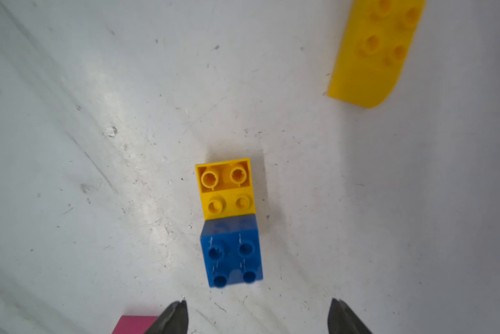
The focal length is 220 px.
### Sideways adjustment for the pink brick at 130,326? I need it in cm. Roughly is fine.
Left: 9 centimetres.

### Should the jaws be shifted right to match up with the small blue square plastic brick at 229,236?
Nope.

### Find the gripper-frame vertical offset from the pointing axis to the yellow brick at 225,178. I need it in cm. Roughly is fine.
Up: 4 centimetres.

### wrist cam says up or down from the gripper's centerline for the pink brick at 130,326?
Down.

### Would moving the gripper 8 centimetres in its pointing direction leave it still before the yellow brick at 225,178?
Nope.

